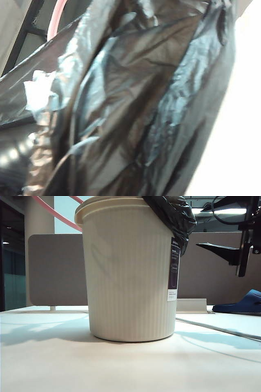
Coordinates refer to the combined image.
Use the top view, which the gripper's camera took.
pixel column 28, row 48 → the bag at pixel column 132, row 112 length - 3.425 m
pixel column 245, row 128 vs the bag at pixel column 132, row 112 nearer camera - the bag at pixel column 132, row 112
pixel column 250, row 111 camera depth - 0.516 m
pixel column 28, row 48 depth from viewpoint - 3.224 m
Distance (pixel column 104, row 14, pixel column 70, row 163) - 0.084 m
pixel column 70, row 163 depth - 0.115 m
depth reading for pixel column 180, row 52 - 0.138 m
